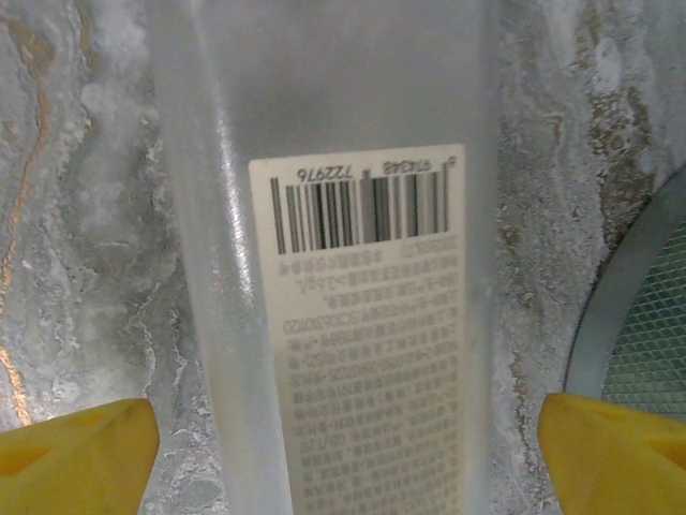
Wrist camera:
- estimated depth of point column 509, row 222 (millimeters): 140
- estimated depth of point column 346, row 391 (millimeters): 66
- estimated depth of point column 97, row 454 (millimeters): 73
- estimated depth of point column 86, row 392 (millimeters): 109
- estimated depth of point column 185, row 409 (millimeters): 119
